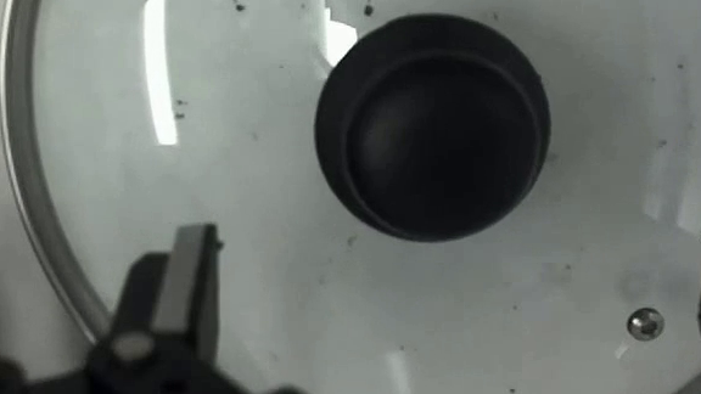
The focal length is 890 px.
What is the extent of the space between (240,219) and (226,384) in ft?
0.547

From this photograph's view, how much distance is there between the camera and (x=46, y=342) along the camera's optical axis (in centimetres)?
28.9

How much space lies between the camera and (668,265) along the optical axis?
27.4 cm

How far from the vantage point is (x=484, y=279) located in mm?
277

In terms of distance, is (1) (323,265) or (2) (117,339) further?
(1) (323,265)

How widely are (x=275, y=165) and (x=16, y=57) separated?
8.5 centimetres

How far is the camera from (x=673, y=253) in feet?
0.895

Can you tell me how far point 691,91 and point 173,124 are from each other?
15.1cm

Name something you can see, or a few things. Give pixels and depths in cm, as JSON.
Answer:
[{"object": "knob", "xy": [436, 133], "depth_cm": 21.1}]

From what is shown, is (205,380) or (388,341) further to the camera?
(388,341)

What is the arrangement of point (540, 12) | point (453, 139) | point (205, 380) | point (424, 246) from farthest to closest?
point (424, 246), point (540, 12), point (453, 139), point (205, 380)

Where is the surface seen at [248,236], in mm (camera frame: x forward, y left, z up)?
(276, 32, -12)

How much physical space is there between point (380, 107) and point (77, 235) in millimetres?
119

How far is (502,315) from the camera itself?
0.920 feet

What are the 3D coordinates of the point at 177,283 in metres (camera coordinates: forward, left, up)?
(0.135, 0.026, -0.013)

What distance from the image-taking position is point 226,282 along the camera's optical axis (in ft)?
0.921

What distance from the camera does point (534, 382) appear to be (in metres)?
0.286

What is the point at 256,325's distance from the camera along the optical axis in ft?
0.932
